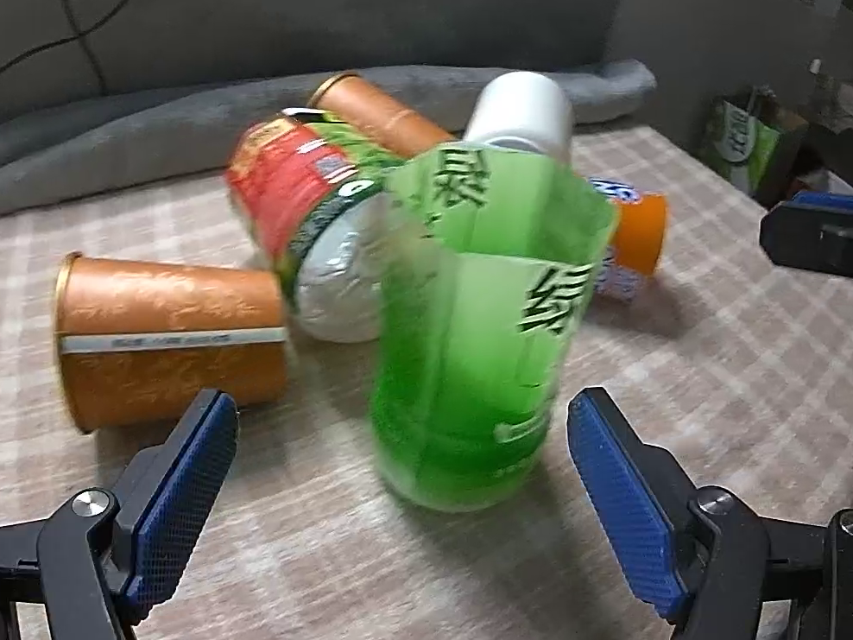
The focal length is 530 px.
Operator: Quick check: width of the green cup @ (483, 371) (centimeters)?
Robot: roughly 4.9 centimeters
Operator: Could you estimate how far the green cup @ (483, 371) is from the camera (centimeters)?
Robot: roughly 13.1 centimeters
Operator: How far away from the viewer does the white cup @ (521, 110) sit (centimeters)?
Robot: roughly 30.7 centimeters
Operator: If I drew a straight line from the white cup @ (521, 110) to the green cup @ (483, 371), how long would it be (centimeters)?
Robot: roughly 21.7 centimeters
